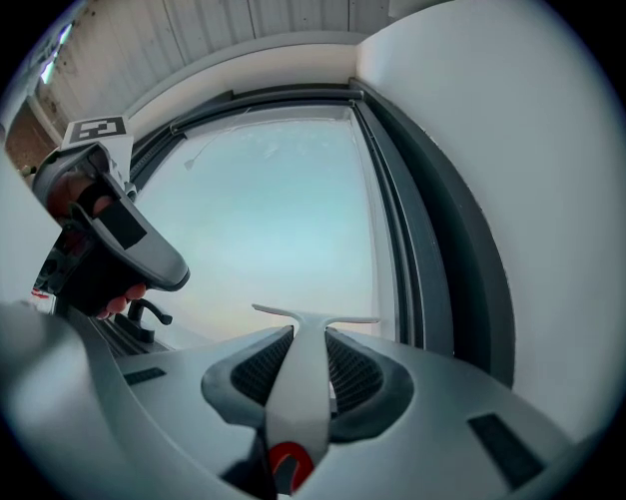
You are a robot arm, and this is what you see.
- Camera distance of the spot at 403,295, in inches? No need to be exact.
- 5 inches
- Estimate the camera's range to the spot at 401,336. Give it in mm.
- 121 millimetres
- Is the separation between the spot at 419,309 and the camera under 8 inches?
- Yes
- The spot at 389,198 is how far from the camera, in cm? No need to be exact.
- 18 centimetres
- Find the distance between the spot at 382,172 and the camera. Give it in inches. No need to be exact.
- 8 inches
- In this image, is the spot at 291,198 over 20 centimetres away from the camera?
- Yes
